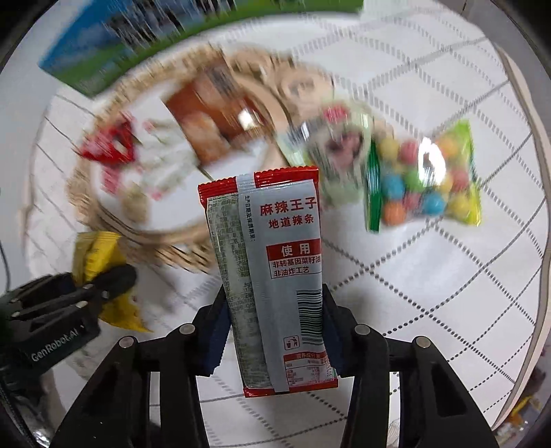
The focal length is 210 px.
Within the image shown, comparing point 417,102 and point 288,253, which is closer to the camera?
point 288,253

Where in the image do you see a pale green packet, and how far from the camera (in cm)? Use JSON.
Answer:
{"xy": [330, 145], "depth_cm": 13.5}

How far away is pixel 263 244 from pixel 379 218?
9.1 cm

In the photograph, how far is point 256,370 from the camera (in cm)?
9.2

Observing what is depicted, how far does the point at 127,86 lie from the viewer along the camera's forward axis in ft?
0.531

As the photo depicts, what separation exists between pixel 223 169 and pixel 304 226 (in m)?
0.098

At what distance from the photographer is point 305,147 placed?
138mm

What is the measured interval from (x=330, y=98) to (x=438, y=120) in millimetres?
87

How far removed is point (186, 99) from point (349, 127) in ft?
0.453

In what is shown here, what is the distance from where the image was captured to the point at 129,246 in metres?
0.180

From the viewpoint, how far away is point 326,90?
0.126 meters

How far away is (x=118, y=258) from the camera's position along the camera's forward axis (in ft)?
0.349

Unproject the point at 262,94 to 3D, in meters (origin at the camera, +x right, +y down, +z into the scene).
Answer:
(-0.008, -0.103, 0.137)

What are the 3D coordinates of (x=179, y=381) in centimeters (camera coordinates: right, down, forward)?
(-2.7, 4.3, 4.6)

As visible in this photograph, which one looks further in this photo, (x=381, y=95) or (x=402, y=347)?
(x=381, y=95)

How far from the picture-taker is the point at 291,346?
88 mm

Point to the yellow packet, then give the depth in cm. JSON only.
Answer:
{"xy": [100, 261], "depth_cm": 8.8}

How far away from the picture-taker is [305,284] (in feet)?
0.278

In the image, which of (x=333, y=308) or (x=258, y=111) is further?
(x=258, y=111)
